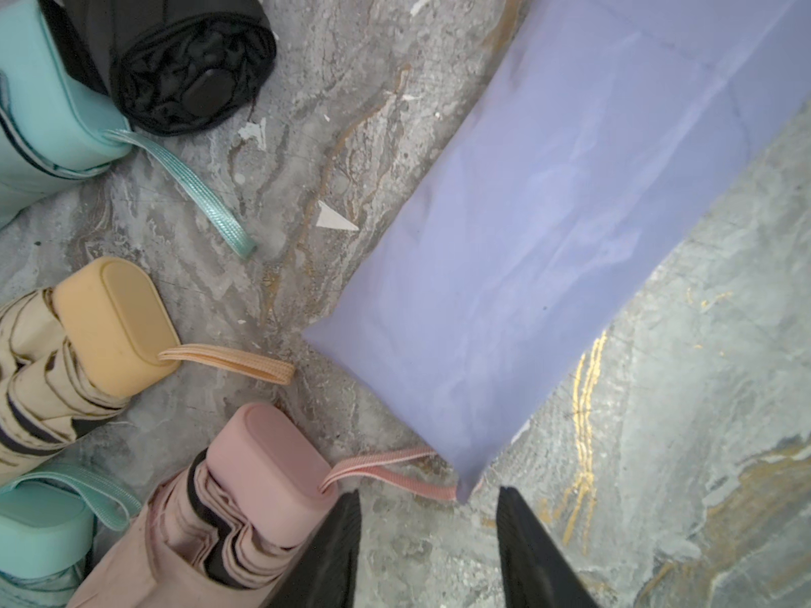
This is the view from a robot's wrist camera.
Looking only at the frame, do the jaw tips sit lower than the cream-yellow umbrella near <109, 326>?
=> Yes
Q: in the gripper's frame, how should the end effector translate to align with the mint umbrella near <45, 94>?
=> Left 0.136 m; up 0.098 m
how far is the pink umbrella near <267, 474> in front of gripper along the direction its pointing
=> 0.026 m
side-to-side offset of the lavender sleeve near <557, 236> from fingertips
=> Right 0.038 m
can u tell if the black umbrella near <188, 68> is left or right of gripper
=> Left
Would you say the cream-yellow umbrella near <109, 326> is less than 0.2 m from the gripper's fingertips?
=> Yes
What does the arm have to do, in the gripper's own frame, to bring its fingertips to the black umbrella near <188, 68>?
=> Left 0.084 m; up 0.105 m; forward 0.079 m
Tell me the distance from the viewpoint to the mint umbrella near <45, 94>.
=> 0.121 m
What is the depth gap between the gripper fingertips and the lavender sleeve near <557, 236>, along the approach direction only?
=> 0.036 m
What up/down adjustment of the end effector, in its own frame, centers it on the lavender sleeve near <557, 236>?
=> Up 0.061 m
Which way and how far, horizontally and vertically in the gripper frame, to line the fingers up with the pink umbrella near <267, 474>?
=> Left 0.060 m; down 0.020 m
